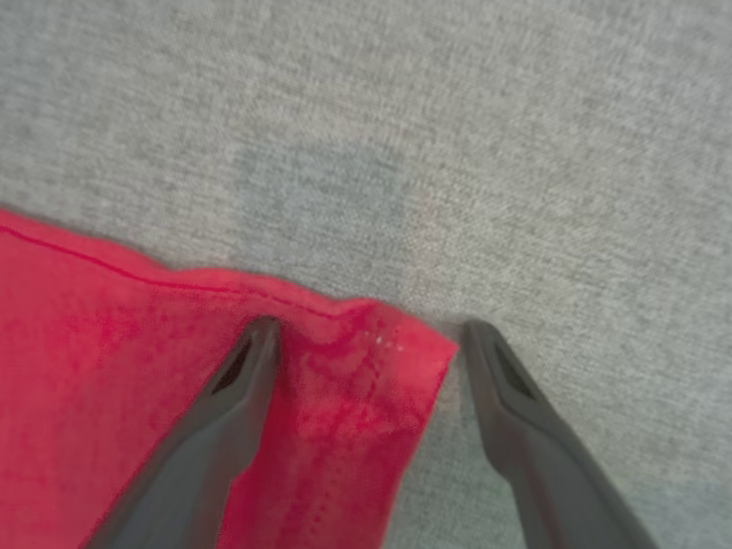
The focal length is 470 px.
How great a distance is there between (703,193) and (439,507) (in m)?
0.086

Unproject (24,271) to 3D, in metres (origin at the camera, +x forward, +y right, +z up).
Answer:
(0.089, -0.068, 0.001)

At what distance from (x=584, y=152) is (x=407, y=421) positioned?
2.53 inches

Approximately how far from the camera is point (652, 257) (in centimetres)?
9.6

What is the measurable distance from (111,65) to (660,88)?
105 millimetres

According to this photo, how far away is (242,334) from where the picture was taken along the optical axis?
92 millimetres

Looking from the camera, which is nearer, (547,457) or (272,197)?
(547,457)

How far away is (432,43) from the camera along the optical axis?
89mm

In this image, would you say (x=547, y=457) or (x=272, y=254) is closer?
(x=547, y=457)

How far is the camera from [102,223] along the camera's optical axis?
0.299 ft

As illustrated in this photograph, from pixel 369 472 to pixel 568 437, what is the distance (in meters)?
0.043

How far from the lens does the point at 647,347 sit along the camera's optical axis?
0.099 meters

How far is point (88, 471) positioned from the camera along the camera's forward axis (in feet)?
0.317

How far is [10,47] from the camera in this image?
0.086 metres

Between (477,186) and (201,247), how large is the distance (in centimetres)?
5.6

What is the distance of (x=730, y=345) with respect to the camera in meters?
0.100

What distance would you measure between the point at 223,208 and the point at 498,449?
68 mm

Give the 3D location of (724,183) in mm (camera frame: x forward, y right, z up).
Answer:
(95, 72, 18)

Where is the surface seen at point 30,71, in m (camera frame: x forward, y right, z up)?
(0.087, -0.064, 0.039)

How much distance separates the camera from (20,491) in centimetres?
9.7
